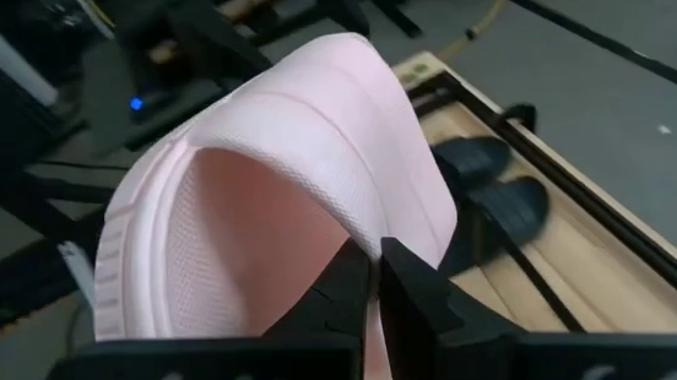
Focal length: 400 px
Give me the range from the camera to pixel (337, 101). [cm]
Roughly 11.8 centimeters

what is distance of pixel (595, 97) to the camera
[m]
Roughly 1.909 meters

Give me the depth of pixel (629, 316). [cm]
Roughly 47.5 centimeters

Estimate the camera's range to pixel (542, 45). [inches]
Roughly 88.8 inches

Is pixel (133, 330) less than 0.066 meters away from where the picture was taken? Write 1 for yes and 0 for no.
0

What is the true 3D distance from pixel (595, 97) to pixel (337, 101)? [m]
Roughly 2.218 meters

